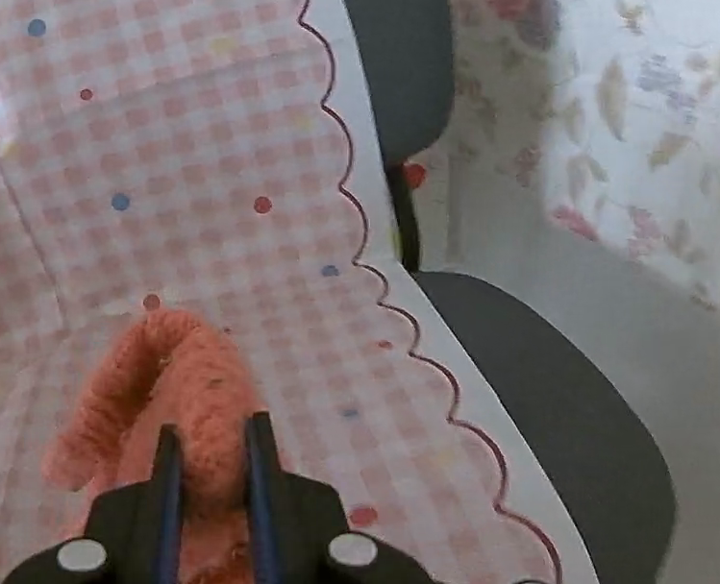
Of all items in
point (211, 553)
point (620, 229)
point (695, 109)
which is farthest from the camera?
point (620, 229)

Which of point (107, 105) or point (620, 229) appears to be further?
point (620, 229)

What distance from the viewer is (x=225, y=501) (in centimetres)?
9.9

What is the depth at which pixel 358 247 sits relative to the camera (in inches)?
20.58

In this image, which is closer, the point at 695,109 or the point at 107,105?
the point at 107,105

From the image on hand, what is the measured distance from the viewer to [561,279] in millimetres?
708

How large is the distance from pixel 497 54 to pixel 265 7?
362 millimetres

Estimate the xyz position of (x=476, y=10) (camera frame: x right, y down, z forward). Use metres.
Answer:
(0.164, -0.348, 0.681)

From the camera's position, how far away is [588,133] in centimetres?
59.3

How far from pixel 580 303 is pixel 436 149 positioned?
0.309 meters

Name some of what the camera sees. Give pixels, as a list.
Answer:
- glove [171,410]

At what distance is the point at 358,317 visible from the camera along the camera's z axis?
1.500ft

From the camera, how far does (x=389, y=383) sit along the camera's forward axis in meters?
0.387

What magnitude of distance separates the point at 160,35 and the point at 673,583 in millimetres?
794

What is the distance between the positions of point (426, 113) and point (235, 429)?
1.394 ft

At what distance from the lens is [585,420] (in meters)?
0.341

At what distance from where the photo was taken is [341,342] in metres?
0.431

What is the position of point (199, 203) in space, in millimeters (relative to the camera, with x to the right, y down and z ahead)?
(-130, -74, 472)
